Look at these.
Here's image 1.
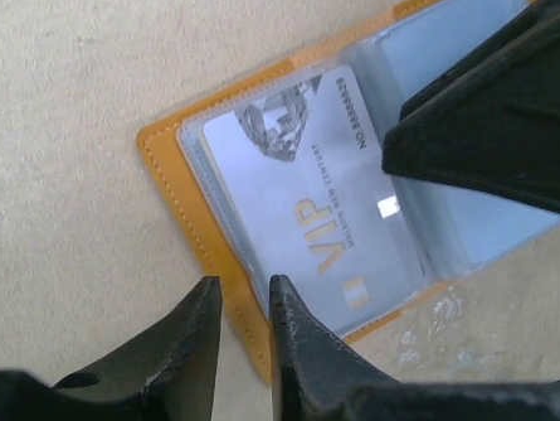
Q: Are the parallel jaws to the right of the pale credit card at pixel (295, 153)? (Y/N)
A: N
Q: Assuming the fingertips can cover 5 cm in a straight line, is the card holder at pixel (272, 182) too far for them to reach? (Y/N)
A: N
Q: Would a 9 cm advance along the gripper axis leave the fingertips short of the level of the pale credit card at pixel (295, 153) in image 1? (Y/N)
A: N
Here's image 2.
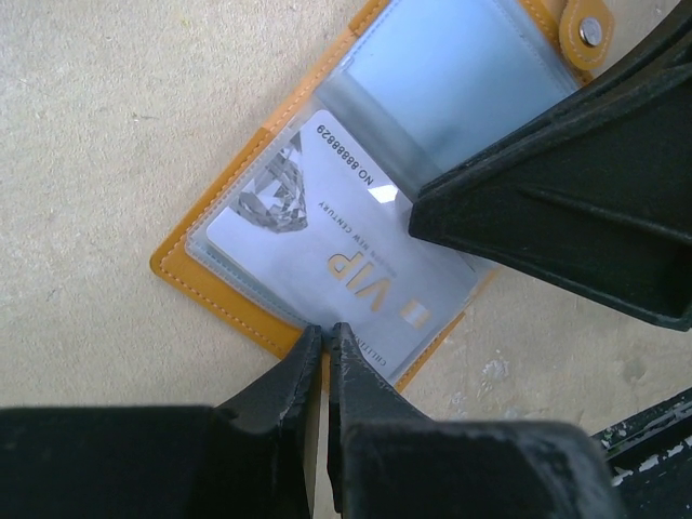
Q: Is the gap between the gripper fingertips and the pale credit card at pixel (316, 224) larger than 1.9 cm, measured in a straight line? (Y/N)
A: Y
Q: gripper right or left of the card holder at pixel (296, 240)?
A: right
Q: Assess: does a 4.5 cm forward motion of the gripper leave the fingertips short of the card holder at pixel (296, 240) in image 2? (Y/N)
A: N
